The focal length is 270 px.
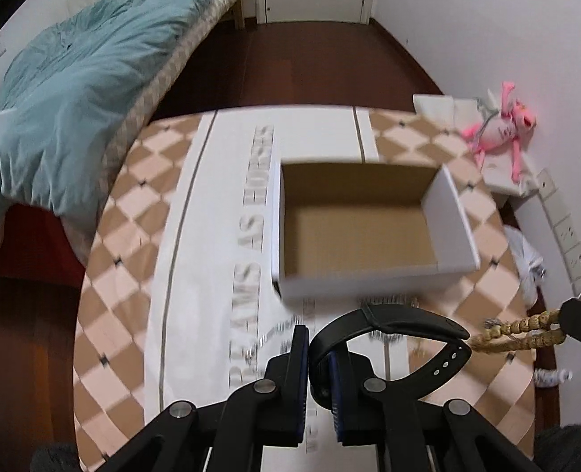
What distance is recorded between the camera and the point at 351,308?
0.853 feet

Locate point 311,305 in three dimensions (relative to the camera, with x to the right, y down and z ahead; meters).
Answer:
(0.020, 0.069, 0.263)

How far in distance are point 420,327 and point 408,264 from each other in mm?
191

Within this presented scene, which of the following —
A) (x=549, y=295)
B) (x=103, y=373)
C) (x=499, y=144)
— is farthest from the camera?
(x=499, y=144)

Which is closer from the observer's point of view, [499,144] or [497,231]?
[497,231]

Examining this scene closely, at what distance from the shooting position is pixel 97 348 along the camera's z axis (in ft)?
0.792

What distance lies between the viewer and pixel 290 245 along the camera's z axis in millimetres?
294

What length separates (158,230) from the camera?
31.2 centimetres

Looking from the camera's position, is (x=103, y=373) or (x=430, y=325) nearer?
(x=430, y=325)

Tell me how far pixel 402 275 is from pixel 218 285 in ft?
0.595

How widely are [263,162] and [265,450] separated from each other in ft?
1.100

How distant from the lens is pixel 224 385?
0.227 metres

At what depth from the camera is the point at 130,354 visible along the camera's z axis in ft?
0.788

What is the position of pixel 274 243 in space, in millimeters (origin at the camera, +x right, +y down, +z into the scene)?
(-13, 6, 218)

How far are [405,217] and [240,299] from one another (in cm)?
21.0

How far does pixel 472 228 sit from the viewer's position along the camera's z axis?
0.982 ft

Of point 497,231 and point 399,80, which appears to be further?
point 399,80

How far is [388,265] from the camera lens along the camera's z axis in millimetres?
278

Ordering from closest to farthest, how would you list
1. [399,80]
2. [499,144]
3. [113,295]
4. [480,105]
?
[113,295], [499,144], [480,105], [399,80]

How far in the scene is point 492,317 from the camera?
24.2 centimetres

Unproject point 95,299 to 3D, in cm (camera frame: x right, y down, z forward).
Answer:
(-24.5, 7.1, 27.1)

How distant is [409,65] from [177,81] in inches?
55.01

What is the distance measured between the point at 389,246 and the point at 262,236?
5.53 inches
